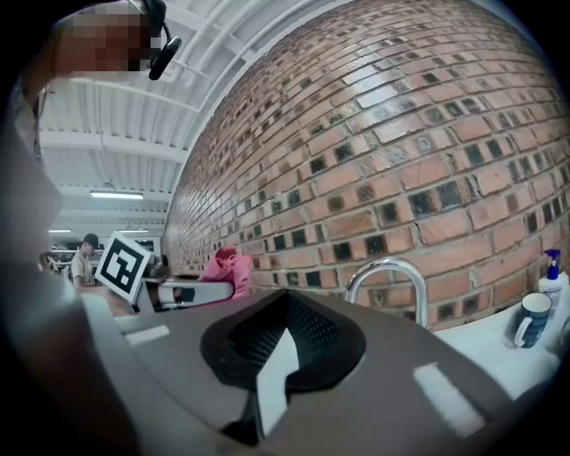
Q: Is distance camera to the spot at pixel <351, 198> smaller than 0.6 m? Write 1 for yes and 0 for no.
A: 1
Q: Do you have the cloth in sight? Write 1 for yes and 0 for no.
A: 1
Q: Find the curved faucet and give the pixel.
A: <386, 264>
